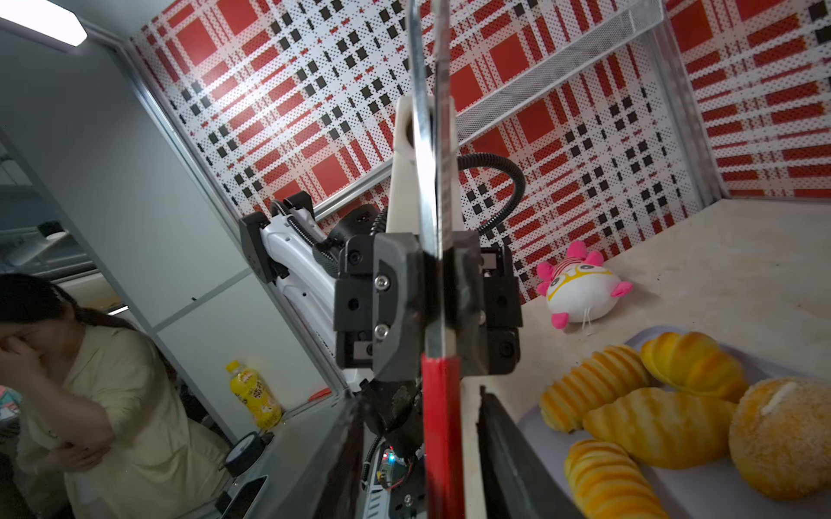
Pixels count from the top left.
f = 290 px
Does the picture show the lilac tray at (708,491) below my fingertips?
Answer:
yes
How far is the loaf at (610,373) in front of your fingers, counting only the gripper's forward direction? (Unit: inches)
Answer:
8
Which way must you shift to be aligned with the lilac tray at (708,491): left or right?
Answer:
right
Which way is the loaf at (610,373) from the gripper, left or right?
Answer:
right
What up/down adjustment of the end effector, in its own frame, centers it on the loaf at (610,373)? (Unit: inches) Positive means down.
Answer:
8
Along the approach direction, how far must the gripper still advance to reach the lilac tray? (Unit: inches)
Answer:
3
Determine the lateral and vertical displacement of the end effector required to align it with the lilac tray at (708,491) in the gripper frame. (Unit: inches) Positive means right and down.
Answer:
(10, 8)
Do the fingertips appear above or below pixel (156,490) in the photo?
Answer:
above
